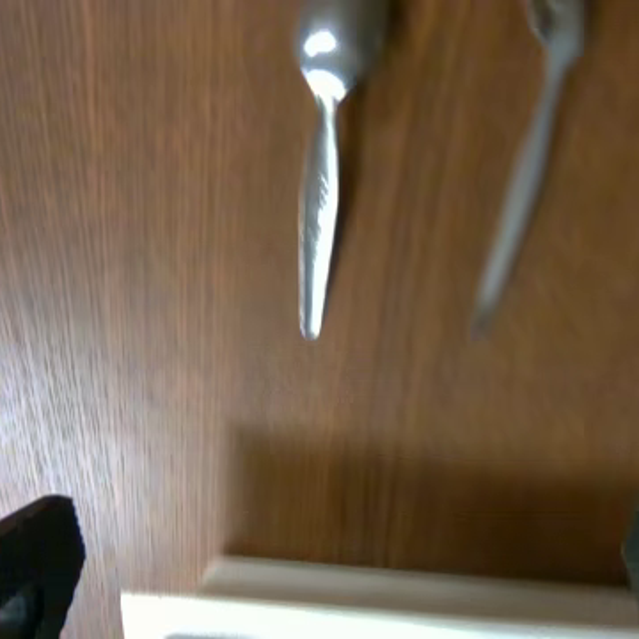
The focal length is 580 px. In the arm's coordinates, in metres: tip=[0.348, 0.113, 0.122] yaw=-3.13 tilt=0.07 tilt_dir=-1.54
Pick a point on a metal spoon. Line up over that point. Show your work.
Metal spoon: at (343, 27)
Spot straight below the gripper: (356, 277)
Offset right in the image ≈ -0.005 m
Offset up in the image ≈ 0.084 m
Image right, in the arm's axes = (cos(yaw), sin(yaw)) = (cos(-3.13), sin(-3.13)) = (-1.000, -0.012)
Image up, in the arm's axes = (-sin(yaw), cos(yaw)) = (0.012, -1.000)
Move = offset right × image right + offset up × image up = -0.005 × (-1.000, -0.012) + 0.084 × (0.012, -1.000) = (0.006, -0.084) m
Target = tip + move = (0.348, 0.113) + (0.006, -0.084) = (0.354, 0.029) m
Length of the move = √(0.006² + (-0.084)²) = 0.084 m
Lined up to begin with (within 0.02 m)? 0.084 ≥ 0.02, so no
